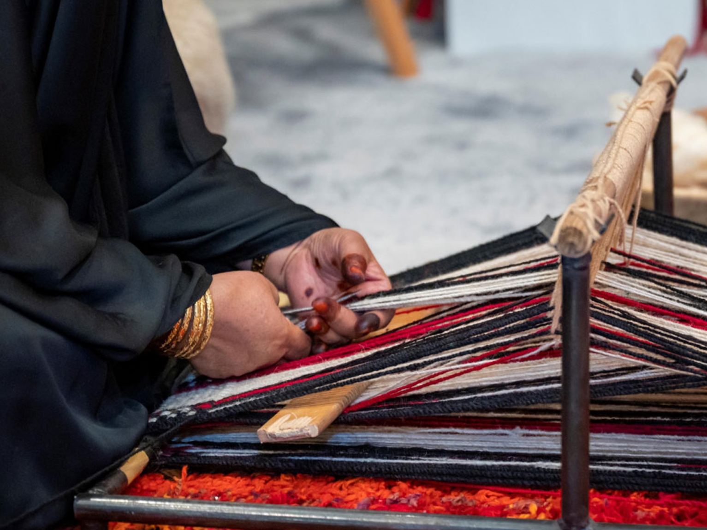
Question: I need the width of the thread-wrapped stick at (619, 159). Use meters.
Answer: 0.034 m

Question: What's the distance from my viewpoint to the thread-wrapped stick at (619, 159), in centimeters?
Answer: 116.1 cm

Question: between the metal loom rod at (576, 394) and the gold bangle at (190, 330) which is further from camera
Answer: the gold bangle

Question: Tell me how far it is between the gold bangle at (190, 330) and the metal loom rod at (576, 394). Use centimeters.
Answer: 40.5 cm

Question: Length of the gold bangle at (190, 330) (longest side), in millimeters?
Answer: 64 mm

